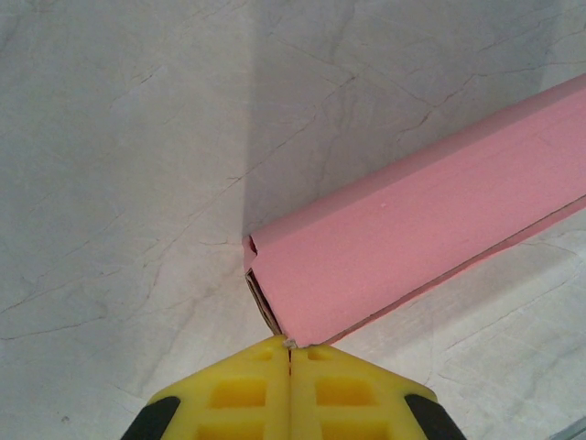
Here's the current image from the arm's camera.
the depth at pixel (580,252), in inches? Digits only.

10

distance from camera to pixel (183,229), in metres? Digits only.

0.22

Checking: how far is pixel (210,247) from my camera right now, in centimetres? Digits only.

22

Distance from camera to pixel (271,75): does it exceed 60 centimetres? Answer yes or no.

No

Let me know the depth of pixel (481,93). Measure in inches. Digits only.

9

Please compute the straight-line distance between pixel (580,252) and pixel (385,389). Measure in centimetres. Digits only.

26

